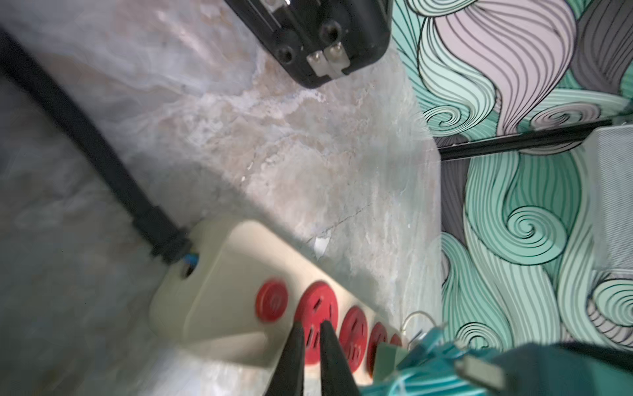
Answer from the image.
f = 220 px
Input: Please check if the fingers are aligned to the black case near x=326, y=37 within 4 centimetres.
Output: no
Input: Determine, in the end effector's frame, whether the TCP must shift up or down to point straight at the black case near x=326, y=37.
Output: up
